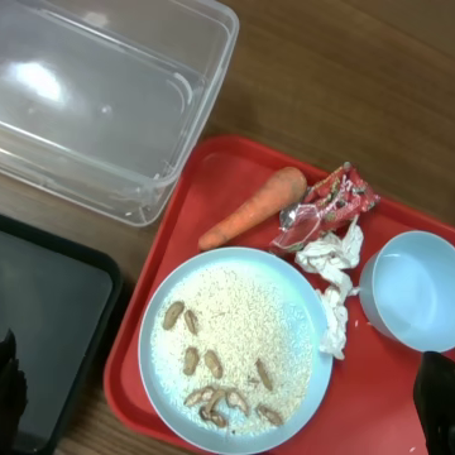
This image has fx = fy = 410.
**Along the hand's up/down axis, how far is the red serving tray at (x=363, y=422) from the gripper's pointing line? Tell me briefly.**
Roughly 0.279 meters down.

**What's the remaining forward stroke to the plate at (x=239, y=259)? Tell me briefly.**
0.279 meters from the fingertips.

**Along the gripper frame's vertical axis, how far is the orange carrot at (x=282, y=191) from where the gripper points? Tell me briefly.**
The gripper should go 0.076 meters down.

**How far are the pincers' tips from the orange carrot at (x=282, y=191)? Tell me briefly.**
That's about 0.331 meters.

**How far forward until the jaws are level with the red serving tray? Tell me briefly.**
Something like 0.208 meters.

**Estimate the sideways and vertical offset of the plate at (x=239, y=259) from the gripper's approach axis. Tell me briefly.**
It's 0.020 meters right and 0.133 meters down.

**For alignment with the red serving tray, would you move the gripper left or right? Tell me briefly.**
From what I can see, right.

